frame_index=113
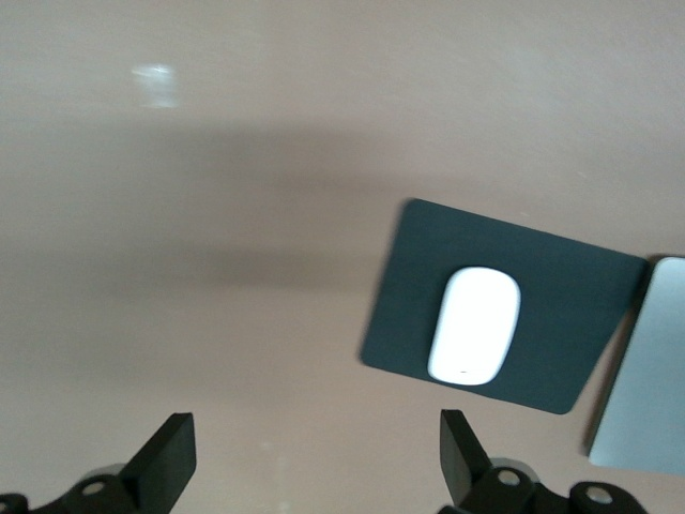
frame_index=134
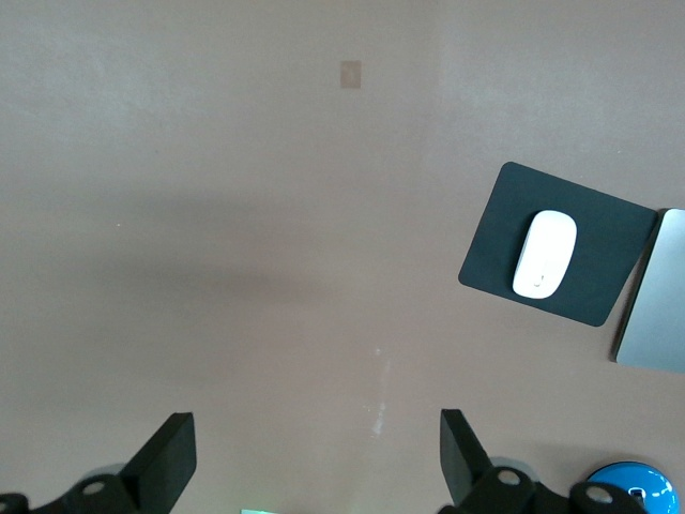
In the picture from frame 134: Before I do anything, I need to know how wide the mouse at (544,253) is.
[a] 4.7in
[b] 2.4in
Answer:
b
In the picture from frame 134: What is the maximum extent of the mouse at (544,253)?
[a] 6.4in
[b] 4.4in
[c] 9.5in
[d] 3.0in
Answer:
b
